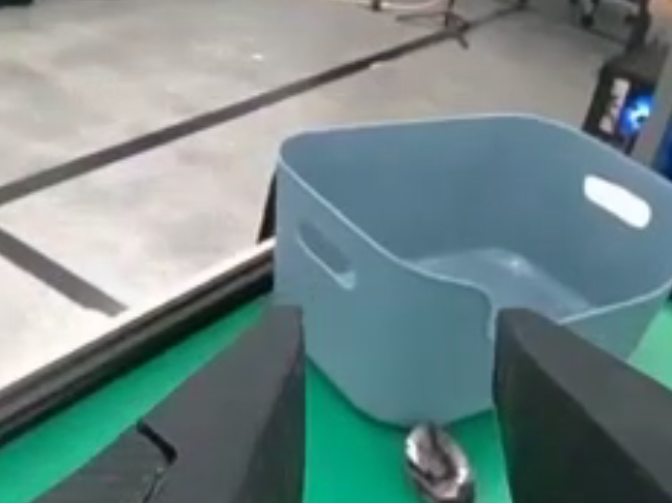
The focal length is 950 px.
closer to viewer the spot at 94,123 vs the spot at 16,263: spot at 16,263
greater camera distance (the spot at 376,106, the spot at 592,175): spot at 376,106
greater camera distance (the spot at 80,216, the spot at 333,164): spot at 80,216
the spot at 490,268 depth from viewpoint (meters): 0.73
